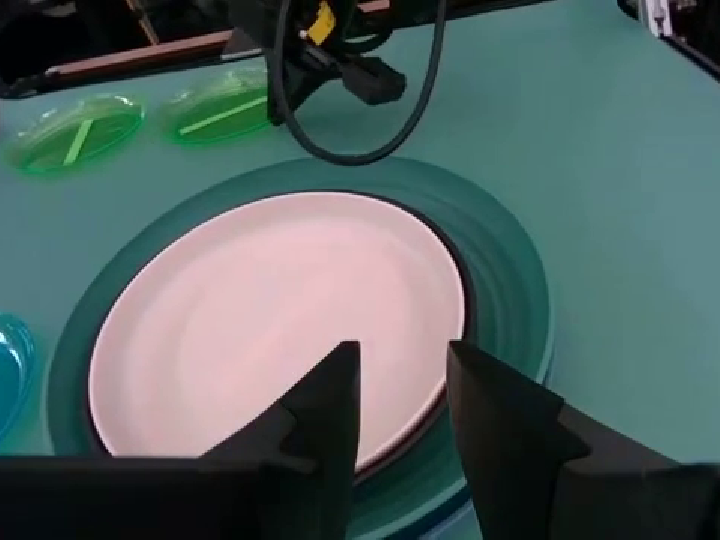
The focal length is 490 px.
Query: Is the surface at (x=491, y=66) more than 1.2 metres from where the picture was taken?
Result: no
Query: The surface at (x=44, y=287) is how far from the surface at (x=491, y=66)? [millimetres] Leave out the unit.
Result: 429
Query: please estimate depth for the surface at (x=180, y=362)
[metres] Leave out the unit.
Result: 0.252
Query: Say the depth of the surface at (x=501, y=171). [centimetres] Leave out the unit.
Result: 35.5
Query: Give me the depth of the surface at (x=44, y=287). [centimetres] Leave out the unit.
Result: 34.7
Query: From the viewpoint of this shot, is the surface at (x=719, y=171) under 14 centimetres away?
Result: no
